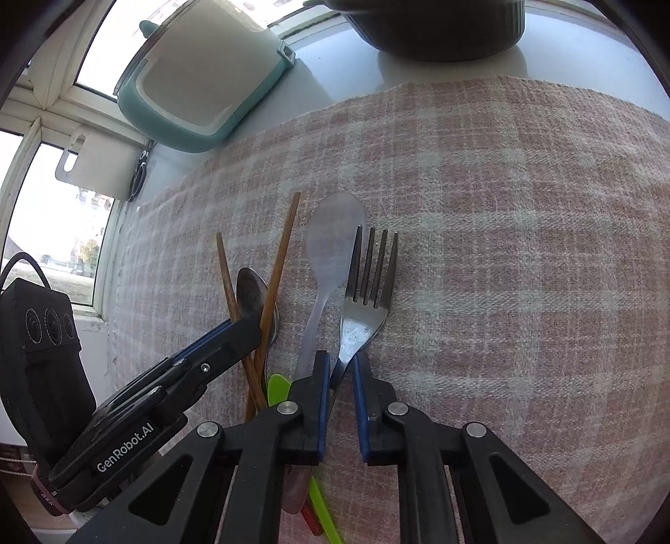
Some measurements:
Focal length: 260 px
Q1. From where this photo was taken, how far away is the green plastic utensil near (278,386) in centimetres? Use a full sentence.
A1. The scene depth at the green plastic utensil near (278,386) is 13.9cm.

Q2. Would the fork near (363,323) be more than 6cm from the camera in this shot?
A2. Yes

Q3. Need to know the nearer one: the surface at (484,267) or the surface at (147,120). Use a full sentence.
A3. Comparing the surface at (484,267) with the surface at (147,120), the nearer to the camera is the surface at (484,267).

Q4. Distance of the surface at (436,425) from the lens in centimetres? Tell me briefly.
A4. The surface at (436,425) appears at a camera distance of 7.3cm.

Q5. Which lies at a shorter distance from the camera: the surface at (172,162) or the surface at (276,119)? Use a full sentence.
A5. For the surface at (172,162) versus the surface at (276,119), closer to the camera is the surface at (276,119).

Q6. What's the camera depth reading for the surface at (505,142) in centimetres? Use a full sentence.
A6. In camera coordinates, the surface at (505,142) has a depth of 10.1cm.

Q7. Tell me how far into the scene the surface at (177,471) sits, measured from the camera. Answer in centimetres. Use a full sentence.
A7. The z-distance from the camera to the surface at (177,471) is 4.9cm.

Q8. The fork near (363,323) and the surface at (147,120): distance in centimetres? Use a full sentence.
A8. The distance from the fork near (363,323) to the surface at (147,120) is 24.3cm.

